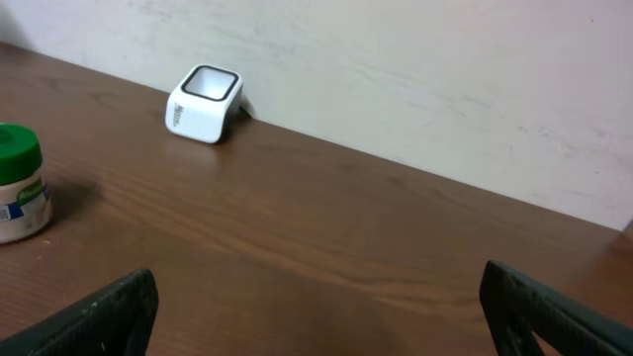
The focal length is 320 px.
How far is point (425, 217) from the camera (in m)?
0.474
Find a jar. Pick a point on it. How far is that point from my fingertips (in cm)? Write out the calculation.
Where the fingertips would meet: pixel (312, 294), depth ≈ 9.5 cm
Jar: pixel (25, 197), depth ≈ 25.7 cm
Ahead = object depth - fingertip depth = 25.7 - 9.5 = 16.2 cm
Right of the fingertips ≈ -23.3 cm
Down from the fingertips ≈ -1.8 cm
Total distance = √(ahead² + right² + down²) = √(16.2² + (-23.3)² + (-1.8)²) = 28.4 cm
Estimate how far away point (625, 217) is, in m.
0.594
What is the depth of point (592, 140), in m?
0.542
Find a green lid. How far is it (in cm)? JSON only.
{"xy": [21, 153], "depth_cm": 24.5}
